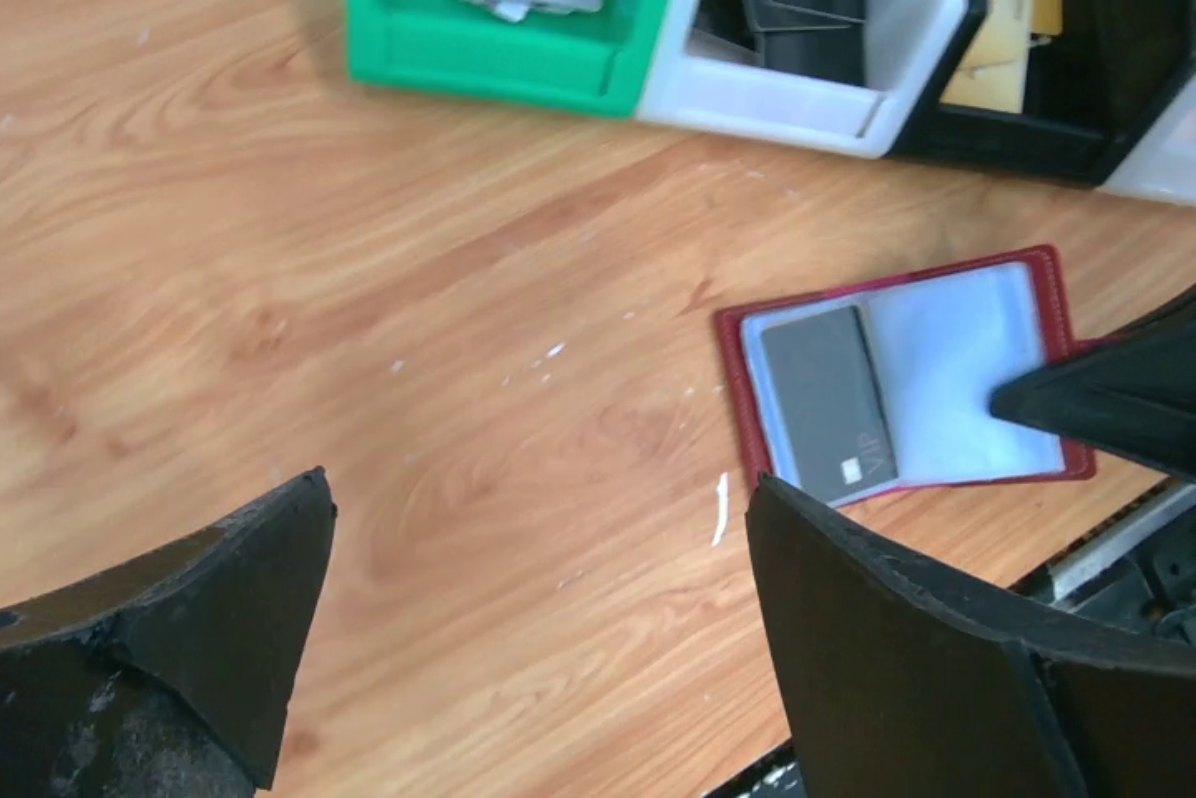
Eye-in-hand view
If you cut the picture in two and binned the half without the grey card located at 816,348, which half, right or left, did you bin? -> Left.
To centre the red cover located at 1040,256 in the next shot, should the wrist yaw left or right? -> Right.
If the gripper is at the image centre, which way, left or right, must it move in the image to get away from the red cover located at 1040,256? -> Left.
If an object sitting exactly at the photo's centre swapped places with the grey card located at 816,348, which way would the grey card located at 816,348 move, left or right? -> Left.
